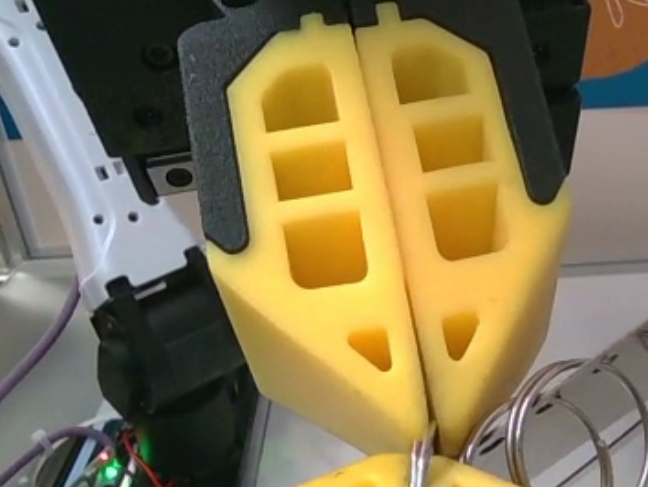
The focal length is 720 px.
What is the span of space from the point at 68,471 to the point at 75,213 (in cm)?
19.9

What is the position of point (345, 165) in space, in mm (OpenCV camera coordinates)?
(3, -11, 104)

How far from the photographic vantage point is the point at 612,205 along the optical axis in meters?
0.730

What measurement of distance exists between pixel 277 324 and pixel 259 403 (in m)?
0.470

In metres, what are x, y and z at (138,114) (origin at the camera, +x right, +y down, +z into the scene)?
(-0.036, -0.025, 0.144)

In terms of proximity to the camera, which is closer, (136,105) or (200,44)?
(200,44)

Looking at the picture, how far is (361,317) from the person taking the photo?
0.303 feet

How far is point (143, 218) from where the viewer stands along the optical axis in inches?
16.52

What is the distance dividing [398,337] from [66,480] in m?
0.473

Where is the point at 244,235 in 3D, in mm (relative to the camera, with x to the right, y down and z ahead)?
(-10, -1, 97)

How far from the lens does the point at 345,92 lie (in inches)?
4.13

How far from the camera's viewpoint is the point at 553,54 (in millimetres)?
144

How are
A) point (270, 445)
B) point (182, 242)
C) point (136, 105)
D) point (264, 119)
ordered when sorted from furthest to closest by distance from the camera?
point (270, 445), point (182, 242), point (136, 105), point (264, 119)

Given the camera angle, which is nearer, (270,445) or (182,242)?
(182,242)

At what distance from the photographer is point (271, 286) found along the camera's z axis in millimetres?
95

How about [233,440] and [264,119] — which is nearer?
[264,119]

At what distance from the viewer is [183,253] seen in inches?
16.74

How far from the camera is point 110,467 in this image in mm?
471

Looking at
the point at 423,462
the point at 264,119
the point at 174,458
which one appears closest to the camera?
the point at 423,462

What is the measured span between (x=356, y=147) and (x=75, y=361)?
56.4 centimetres

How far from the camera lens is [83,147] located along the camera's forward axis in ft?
1.355

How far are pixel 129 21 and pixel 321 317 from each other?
0.066m
